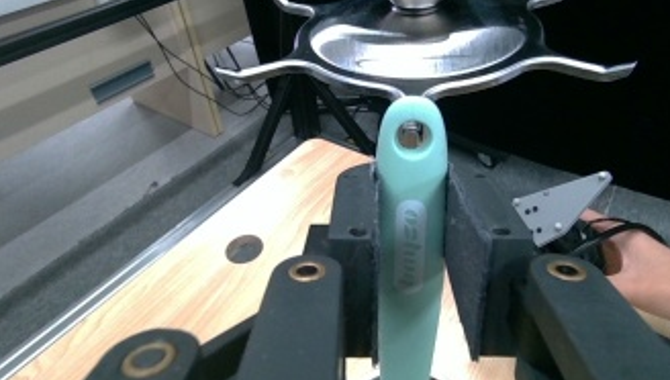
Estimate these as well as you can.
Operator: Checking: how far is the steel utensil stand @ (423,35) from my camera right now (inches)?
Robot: 5.2 in.
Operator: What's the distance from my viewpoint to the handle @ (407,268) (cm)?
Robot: 11.4 cm.
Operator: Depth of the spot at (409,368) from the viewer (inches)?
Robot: 5.7 in.
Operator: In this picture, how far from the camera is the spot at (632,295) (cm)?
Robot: 37.0 cm.
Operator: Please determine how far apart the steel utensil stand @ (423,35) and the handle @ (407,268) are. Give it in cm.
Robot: 6.9 cm.
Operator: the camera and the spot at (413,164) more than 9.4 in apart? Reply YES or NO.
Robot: NO.
